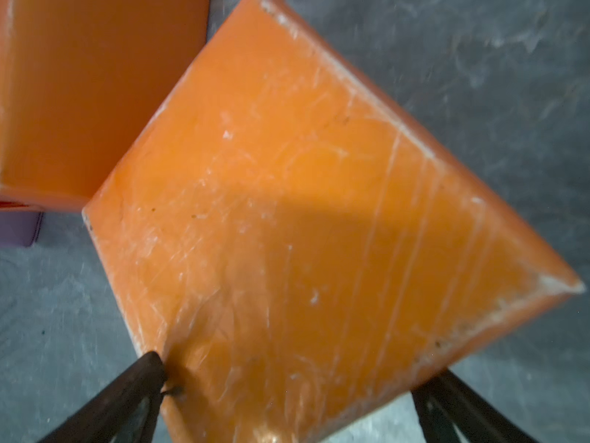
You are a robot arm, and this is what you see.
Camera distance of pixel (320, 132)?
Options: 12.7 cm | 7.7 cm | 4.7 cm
7.7 cm
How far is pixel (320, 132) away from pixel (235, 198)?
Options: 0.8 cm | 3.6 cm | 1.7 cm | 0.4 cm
3.6 cm
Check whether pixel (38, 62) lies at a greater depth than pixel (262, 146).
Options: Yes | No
Yes
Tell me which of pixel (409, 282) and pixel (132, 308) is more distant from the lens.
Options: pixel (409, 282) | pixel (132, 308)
pixel (132, 308)
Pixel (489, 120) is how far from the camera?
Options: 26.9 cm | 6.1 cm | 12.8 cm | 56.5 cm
12.8 cm
